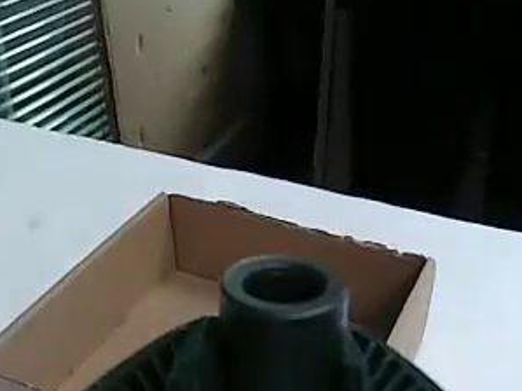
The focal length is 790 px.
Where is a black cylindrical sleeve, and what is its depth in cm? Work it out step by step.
Location: (283, 376)
Opposite edges: (223, 383), (346, 385)
Size in the image = sqrt((346 - 223)**2 + (385 - 383)**2) = 123 px
Physical size ~ 2.0 cm
Depth = focal length * physical size / size in the image = 790 * 2.0 / 123 = 12.8 cm
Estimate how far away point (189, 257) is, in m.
0.439
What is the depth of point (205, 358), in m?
0.122
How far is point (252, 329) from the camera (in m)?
0.119
